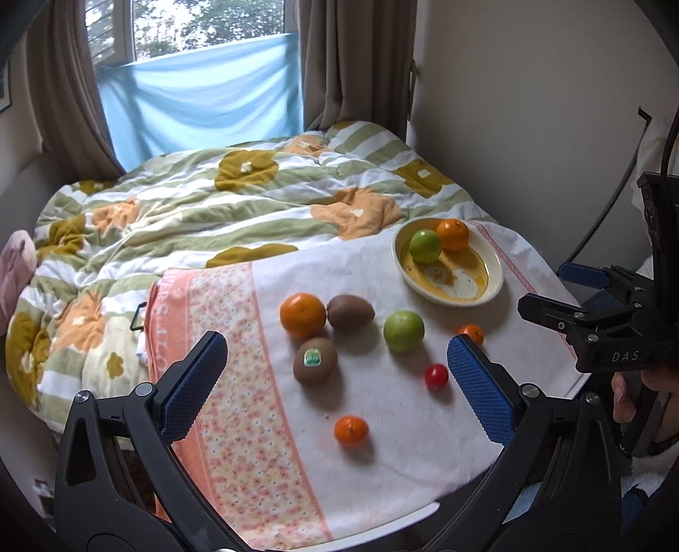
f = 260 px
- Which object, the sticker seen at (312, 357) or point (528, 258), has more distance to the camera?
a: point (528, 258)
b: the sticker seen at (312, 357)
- a
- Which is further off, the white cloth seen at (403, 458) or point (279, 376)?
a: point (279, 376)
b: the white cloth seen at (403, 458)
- a
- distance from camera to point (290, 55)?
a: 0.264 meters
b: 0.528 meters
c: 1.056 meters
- c
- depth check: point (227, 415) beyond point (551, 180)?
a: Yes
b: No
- b
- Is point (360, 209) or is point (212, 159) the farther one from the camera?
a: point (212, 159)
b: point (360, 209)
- a
